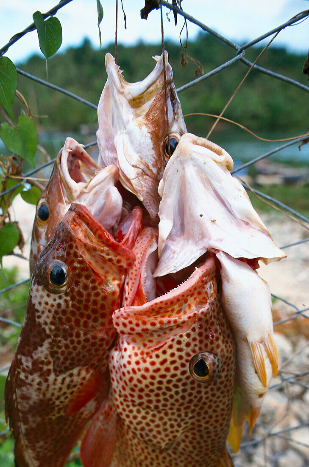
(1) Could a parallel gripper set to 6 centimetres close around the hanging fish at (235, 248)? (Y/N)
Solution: N
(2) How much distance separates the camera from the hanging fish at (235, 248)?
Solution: 31.1 centimetres
